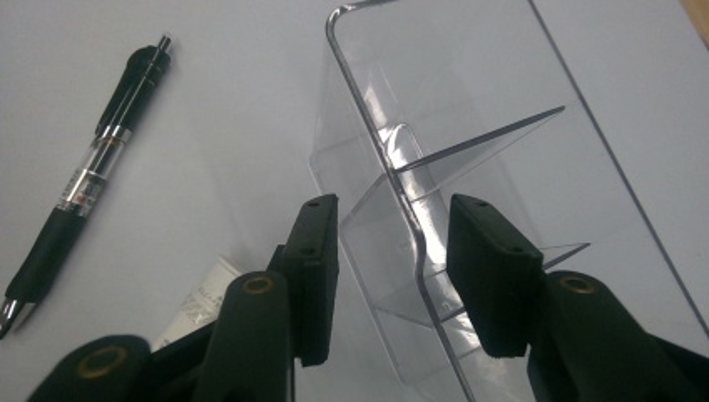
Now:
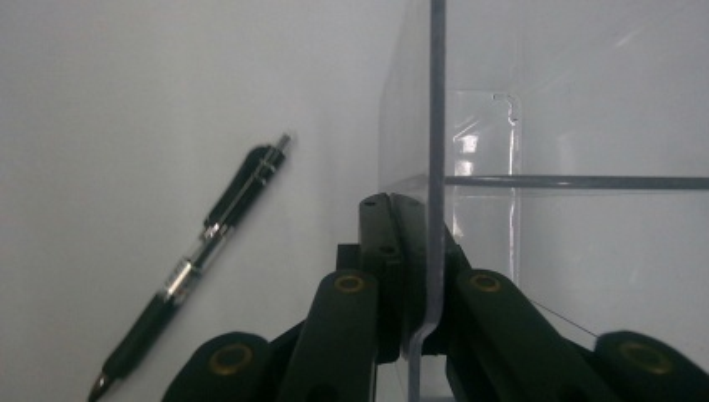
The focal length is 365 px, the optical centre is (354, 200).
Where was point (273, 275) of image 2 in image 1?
[184, 170]
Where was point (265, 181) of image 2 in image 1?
[153, 82]
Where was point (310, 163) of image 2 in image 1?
[199, 59]
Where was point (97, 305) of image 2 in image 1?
out of view
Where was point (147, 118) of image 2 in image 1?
[12, 42]
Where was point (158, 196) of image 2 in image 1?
[41, 116]
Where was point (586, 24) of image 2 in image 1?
out of view
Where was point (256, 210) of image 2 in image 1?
[152, 111]
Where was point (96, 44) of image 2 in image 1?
out of view
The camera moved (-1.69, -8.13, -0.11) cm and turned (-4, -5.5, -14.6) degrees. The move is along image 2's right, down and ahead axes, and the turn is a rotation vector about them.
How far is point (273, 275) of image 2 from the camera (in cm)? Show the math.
In image 1: (184, 170)
Lens distortion: small
With the camera's turn undone = (184, 170) rotated by (4, 5.5, 14.6) degrees = (239, 109)
Disparity in y = 109 - 275 = -166 px
Pixels from centre = 109 - 200 = -91 px
Depth = (focal length * move down - pixels from centre * move ahead) / disparity = (365 * (-8.13) - (-91) * (-0.11)) / (-166) = (-2967.45 - 10.01) / (-166) = -2977.46 / (-166) = 17.9 cm
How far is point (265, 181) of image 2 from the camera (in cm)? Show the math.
In image 1: (153, 82)
Lens distortion: small
With the camera's turn undone = (153, 82) rotated by (4, 5.5, 14.6) degrees = (229, 17)
Disparity in y = 17 - 181 = -164 px
Pixels from centre = 17 - 200 = -183 px
Depth = (focal length * move down - pixels from centre * move ahead) / disparity = (365 * (-8.13) - (-183) * (-0.11)) / (-164) = (-2967.45 - 20.13) / (-164) = -2987.58 / (-164) = 18.2 cm
